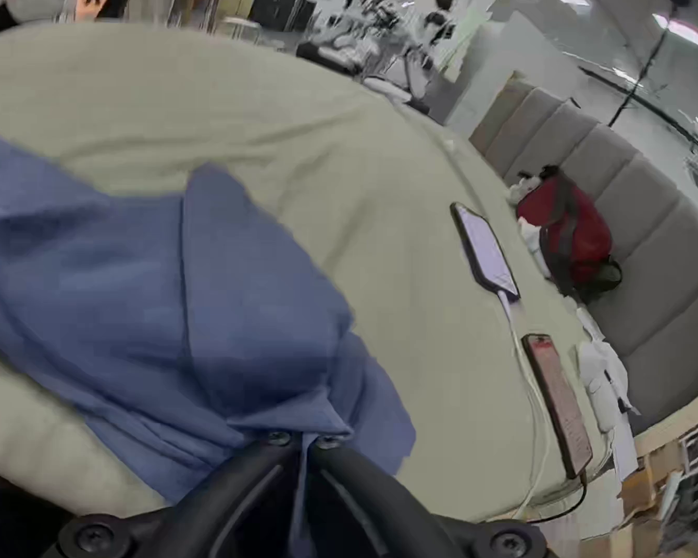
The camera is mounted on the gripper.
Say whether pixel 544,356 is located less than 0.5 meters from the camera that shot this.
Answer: yes
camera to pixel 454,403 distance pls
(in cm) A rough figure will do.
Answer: 18 centimeters
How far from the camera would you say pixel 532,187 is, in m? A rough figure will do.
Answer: 0.62 meters
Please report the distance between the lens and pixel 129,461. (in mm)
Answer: 73 millimeters
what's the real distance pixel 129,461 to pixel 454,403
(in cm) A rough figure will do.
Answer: 19 centimeters
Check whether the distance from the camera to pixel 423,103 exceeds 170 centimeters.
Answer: yes
